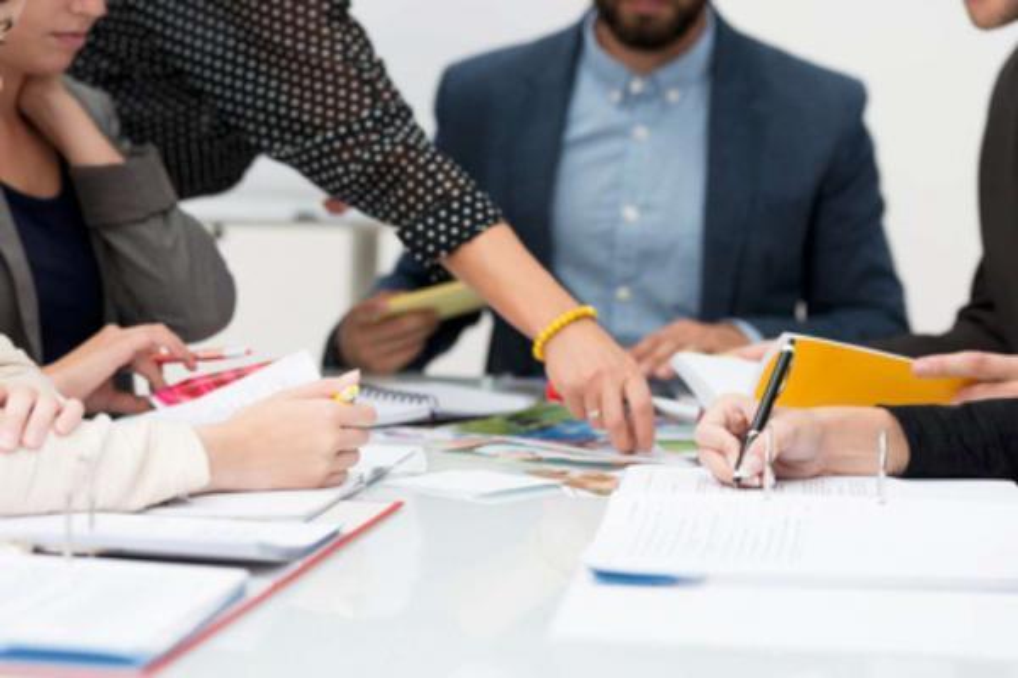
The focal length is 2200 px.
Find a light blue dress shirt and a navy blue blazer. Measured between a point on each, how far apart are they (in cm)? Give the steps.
Light blue dress shirt: pixel (633, 187), depth ≈ 269.6 cm
Navy blue blazer: pixel (750, 197), depth ≈ 264.7 cm
Offset in the image plane ≈ 13.9 cm
Depth offset = 269.6 - 264.7 = 4.9 cm
Distance = √(offset in the image plane² + depth offset²) = √(13.9² + 4.9²) = 14.7 cm
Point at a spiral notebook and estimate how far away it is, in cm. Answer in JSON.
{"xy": [436, 402], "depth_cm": 211.4}
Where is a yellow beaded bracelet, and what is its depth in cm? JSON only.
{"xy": [560, 327], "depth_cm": 201.5}
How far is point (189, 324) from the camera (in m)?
2.29
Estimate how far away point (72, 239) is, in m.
2.19
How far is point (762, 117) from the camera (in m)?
2.68
